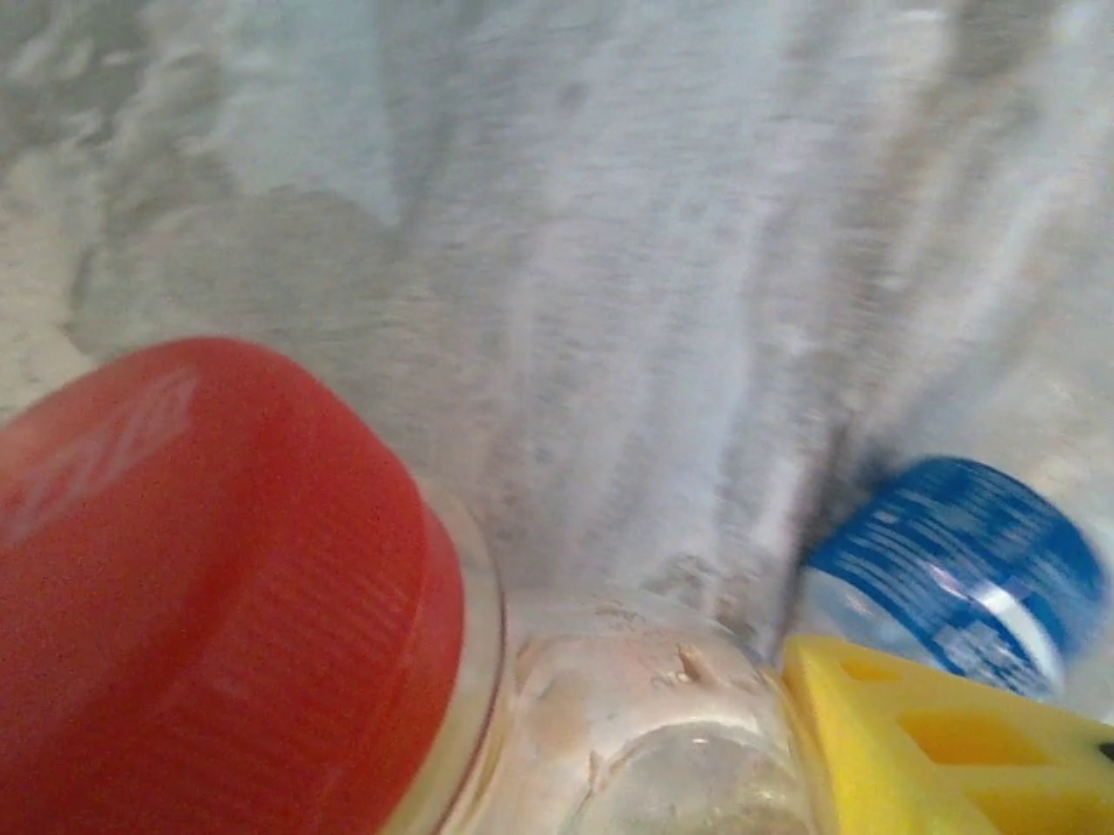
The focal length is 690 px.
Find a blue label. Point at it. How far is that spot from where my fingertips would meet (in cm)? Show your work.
Where the fingertips would meet: pixel (575, 675), depth ~ 9.3 cm
Blue label: pixel (987, 574), depth ~ 15.8 cm
Forward = object depth - fingertip depth = 15.8 - 9.3 = 6.5 cm
Right of the fingertips ~ 9.7 cm
Down from the fingertips ~ 0.2 cm
Total distance = sqrt(forward**2 + right**2 + down**2) = sqrt(6.5**2 + 9.7**2 + 0.2**2) = 11.7 cm
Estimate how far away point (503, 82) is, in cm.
9.6
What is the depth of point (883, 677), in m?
0.075
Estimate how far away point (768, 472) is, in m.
0.172
